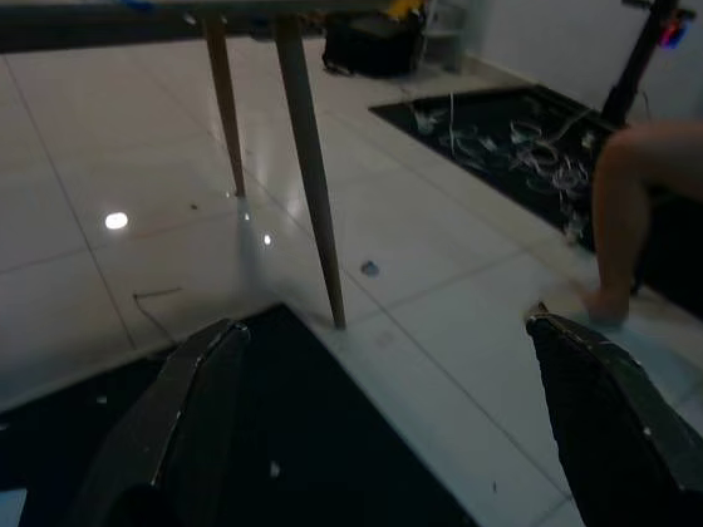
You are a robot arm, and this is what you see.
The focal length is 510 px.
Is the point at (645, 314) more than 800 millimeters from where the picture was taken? Yes
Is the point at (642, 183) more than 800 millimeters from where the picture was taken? Yes
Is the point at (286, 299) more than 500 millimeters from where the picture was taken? Yes
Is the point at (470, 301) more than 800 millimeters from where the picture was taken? Yes
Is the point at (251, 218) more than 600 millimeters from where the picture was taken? Yes
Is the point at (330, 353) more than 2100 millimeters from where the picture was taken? No
